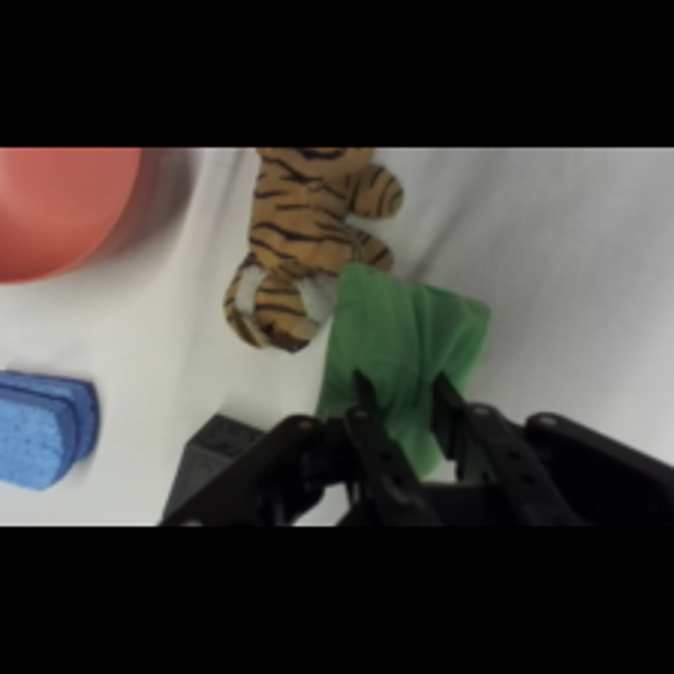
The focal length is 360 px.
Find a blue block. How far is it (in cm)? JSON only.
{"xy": [46, 428], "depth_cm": 24.1}
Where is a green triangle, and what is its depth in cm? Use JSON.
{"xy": [404, 362], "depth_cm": 14.8}
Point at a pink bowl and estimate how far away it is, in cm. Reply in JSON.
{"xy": [67, 212], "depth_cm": 25.6}
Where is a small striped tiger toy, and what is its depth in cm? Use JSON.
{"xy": [308, 242], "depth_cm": 19.0}
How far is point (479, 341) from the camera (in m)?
0.154
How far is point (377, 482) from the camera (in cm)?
8.1
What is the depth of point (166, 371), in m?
0.273
